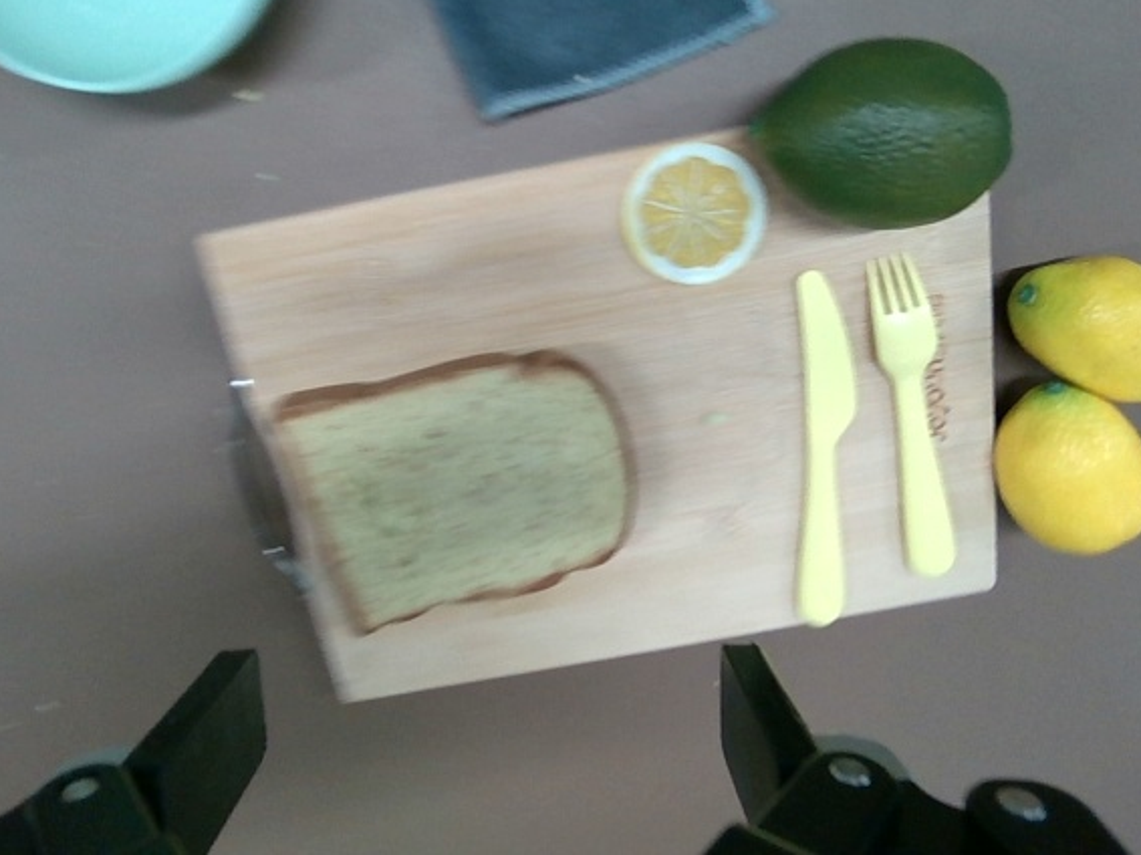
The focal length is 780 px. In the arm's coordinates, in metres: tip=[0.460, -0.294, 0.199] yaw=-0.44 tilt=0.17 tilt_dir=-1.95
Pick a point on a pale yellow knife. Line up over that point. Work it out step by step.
Pale yellow knife: at (825, 341)
Spot straight below the gripper: (510, 398)
Gap right in the image ≈ 0.139 m
Gap up in the image ≈ 0.020 m
Image right, in the arm's axes = (cos(yaw), sin(yaw)) = (cos(-0.44), sin(-0.44)) = (0.905, -0.426)
Image up, in the arm's axes = (-sin(yaw), cos(yaw)) = (0.426, 0.905)
Move = gap right · image right + gap up · image up = 0.139 · (0.905, -0.426) + 0.020 · (0.426, 0.905) = (0.134, -0.041) m
New position = tip + move = (0.460, -0.294) + (0.134, -0.041) = (0.594, -0.335) m
Length of the move = √(0.134² + (-0.041)²) = 0.140 m
Lined up before the move (within 0.02 m)? 0.140 ≥ 0.02, so no
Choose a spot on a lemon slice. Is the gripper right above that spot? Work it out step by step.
Lemon slice: at (694, 208)
Spot straight below the gripper: (510, 398)
Gap right in the image ≈ 0.077 m
Gap up in the image ≈ 0.077 m
Image right, in the arm's axes = (cos(yaw), sin(yaw)) = (cos(-0.44), sin(-0.44)) = (0.905, -0.426)
Image up, in the arm's axes = (-sin(yaw), cos(yaw)) = (0.426, 0.905)
Move = gap right · image right + gap up · image up = 0.077 · (0.905, -0.426) + 0.077 · (0.426, 0.905) = (0.102, 0.037) m
New position = tip + move = (0.460, -0.294) + (0.102, 0.037) = (0.562, -0.257) m
Length of the move = √(0.102² + 0.037²) = 0.109 m
Lined up (within 0.02 m)? 0.109 ≥ 0.02, so no
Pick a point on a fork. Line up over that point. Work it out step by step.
Fork: at (906, 331)
Spot straight below the gripper: (510, 398)
Gap right in the image ≈ 0.171 m
Gap up in the image ≈ 0.025 m
Image right, in the arm's axes = (cos(yaw), sin(yaw)) = (cos(-0.44), sin(-0.44)) = (0.905, -0.426)
Image up, in the arm's axes = (-sin(yaw), cos(yaw)) = (0.426, 0.905)
Move = gap right · image right + gap up · image up = 0.171 · (0.905, -0.426) + 0.025 · (0.426, 0.905) = (0.165, -0.050) m
New position = tip + move = (0.460, -0.294) + (0.165, -0.050) = (0.625, -0.344) m
Length of the move = √(0.165² + (-0.050)²) = 0.172 m
Lined up before the move (within 0.02 m)? 0.172 ≥ 0.02, so no
